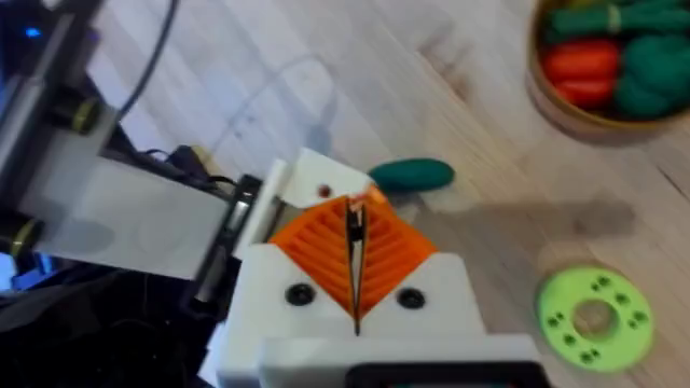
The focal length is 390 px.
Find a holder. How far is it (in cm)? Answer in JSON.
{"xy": [313, 184], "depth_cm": 26.3}
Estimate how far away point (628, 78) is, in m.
0.299
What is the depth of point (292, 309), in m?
0.127
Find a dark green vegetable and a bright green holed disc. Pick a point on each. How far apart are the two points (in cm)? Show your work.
Dark green vegetable: pixel (413, 176), depth ≈ 39.0 cm
Bright green holed disc: pixel (593, 316), depth ≈ 36.1 cm
Difference across the image ≈ 20.6 cm
Depth difference = 39.0 − 36.1 = 2.9 cm
Total distance = √(difference across the image² + depth difference²) = √(20.6² + 2.9²) = 20.8 cm
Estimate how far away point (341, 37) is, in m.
0.451
